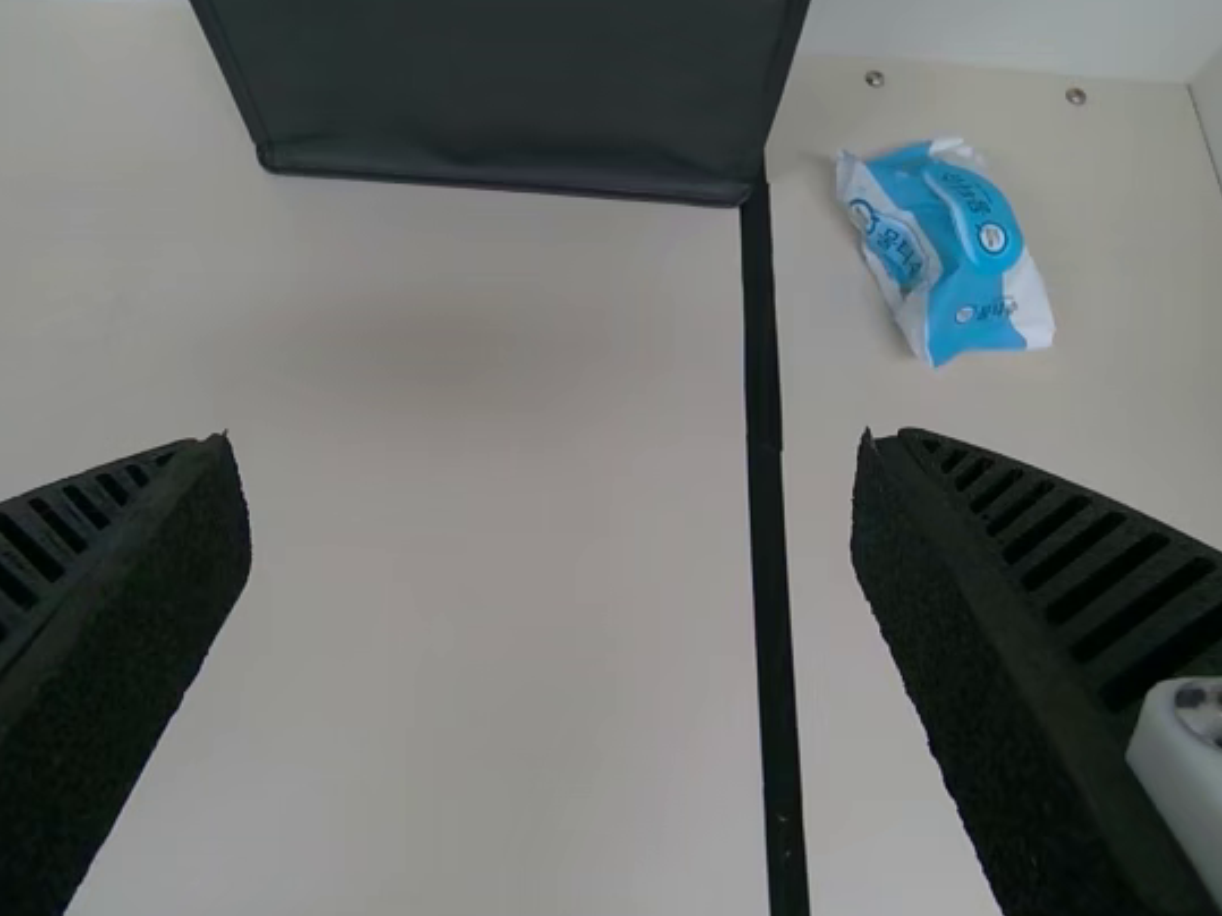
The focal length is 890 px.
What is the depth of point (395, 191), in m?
0.52
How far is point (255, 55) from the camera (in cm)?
44.8
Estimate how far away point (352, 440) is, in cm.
45.5
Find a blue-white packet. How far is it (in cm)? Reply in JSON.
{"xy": [946, 255], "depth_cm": 46.4}
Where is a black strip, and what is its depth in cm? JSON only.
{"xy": [760, 316], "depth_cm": 50.6}
